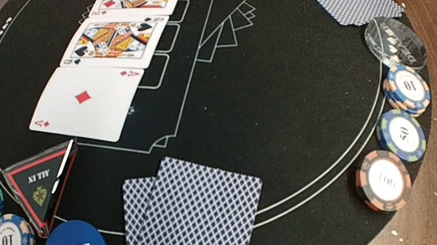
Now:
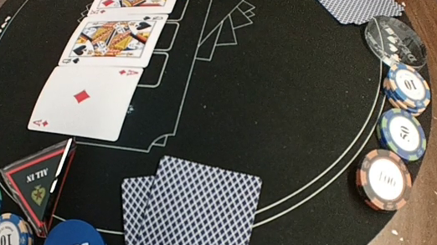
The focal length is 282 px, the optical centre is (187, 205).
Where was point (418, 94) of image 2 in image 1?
[417, 95]
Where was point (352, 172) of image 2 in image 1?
[352, 173]
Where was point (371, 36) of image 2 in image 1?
[371, 37]
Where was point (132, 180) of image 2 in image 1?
[133, 181]
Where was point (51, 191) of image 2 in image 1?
[52, 191]
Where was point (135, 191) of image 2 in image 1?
[136, 192]
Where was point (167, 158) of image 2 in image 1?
[167, 159]
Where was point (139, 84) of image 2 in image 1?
[140, 86]
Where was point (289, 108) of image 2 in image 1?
[289, 109]
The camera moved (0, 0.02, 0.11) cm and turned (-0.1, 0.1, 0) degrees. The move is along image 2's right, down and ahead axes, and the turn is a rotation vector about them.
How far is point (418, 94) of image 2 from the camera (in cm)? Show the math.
Same point in image 1: (417, 95)
Lens distortion: too large to triangulate
Depth by eye ≈ 15.0 cm
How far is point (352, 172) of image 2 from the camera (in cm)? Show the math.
Same point in image 1: (352, 173)
Lens distortion: too large to triangulate
Depth by eye ≈ 15.7 cm
